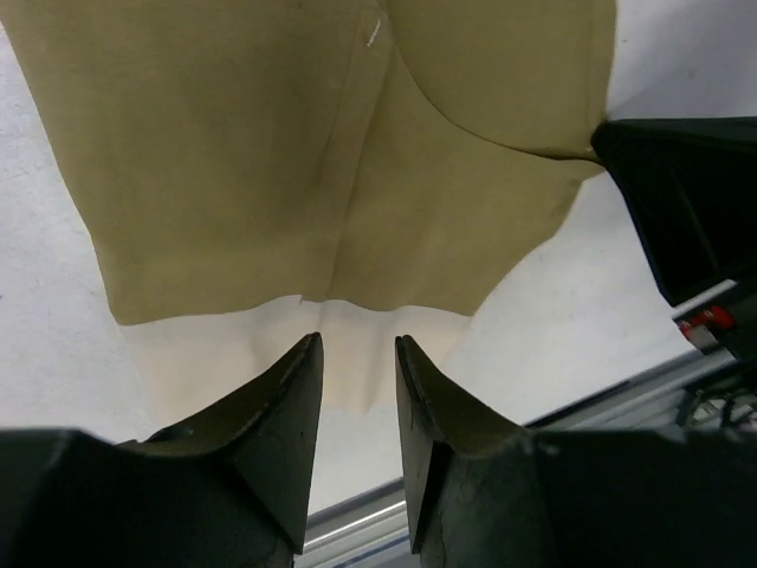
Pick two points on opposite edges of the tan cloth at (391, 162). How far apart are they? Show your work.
Actual span ~ 20.3 cm
Opposite edges: (58, 162), (588, 162)
Span in the image = 588 - 58 = 530 px
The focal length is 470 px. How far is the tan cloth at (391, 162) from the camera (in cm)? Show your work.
Depth = focal length * actual span / span in the image = 470 * 20.3 / 530 = 18.0 cm
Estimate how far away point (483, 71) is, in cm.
16.9
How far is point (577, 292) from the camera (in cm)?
26.0
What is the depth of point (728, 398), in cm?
38.0
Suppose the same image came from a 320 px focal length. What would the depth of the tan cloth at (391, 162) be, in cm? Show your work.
Depth = focal length * actual span / span in the image = 320 * 20.3 / 530 = 12.3 cm
